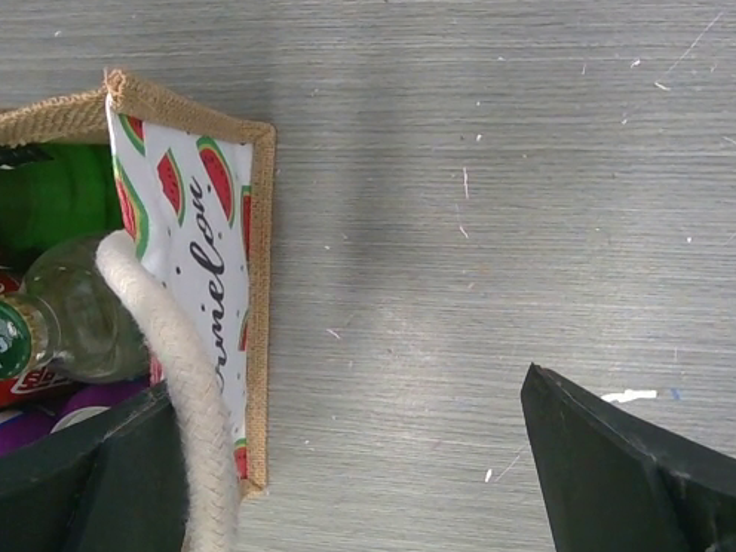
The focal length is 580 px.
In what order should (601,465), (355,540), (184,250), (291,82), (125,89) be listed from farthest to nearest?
(355,540) > (291,82) > (184,250) > (125,89) > (601,465)

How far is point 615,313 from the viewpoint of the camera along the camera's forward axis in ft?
1.044

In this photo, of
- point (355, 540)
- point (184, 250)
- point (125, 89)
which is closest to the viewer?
point (125, 89)

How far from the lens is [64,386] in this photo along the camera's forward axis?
273 mm

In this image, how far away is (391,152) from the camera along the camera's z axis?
1.071 ft

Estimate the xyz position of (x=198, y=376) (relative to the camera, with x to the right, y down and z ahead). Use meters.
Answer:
(-0.039, 0.023, 0.133)

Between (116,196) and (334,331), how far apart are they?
5.40 inches

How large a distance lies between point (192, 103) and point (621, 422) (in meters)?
0.205

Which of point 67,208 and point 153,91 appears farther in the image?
point 67,208

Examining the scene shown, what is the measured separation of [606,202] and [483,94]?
88 mm

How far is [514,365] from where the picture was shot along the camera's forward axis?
12.97 inches

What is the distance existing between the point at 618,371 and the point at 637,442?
0.826 feet

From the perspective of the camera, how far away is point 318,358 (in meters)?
0.346

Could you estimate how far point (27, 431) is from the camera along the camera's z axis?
254 millimetres

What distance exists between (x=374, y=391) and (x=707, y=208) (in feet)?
0.679

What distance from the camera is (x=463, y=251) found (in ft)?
1.072

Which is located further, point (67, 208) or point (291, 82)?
point (291, 82)

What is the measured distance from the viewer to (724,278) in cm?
30.8

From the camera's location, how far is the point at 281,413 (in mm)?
353

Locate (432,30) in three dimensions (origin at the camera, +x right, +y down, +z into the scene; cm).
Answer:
(3.4, -13.0, 31.7)

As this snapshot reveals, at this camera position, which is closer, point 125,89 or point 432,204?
point 125,89

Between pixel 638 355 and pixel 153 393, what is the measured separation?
0.913 ft

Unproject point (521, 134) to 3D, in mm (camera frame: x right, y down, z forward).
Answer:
(82, -76, 316)
